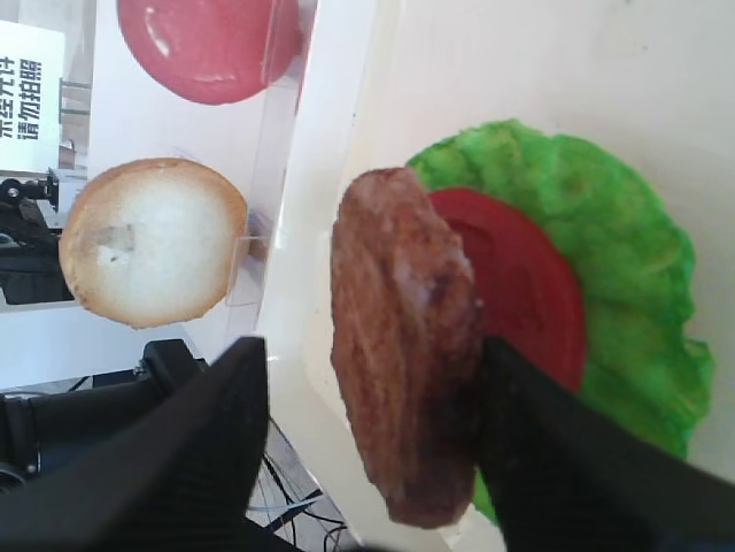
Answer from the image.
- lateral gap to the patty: Right by 0.7 cm.
